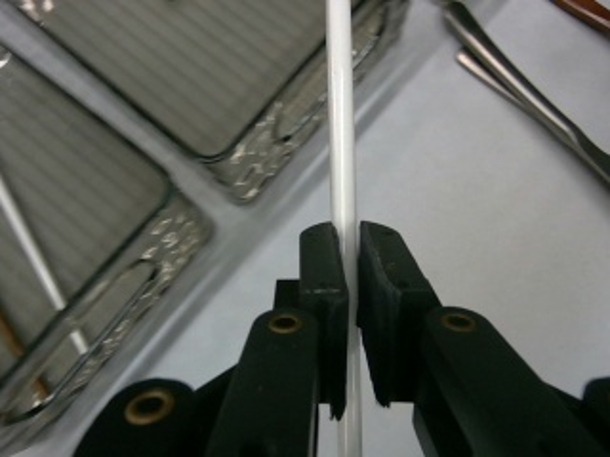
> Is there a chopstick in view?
Yes.
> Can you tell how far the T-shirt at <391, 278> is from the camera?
I can't see the T-shirt here.
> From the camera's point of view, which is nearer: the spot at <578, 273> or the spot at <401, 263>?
The spot at <401, 263>.
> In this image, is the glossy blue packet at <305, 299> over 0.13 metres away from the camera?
I don't see a glossy blue packet.
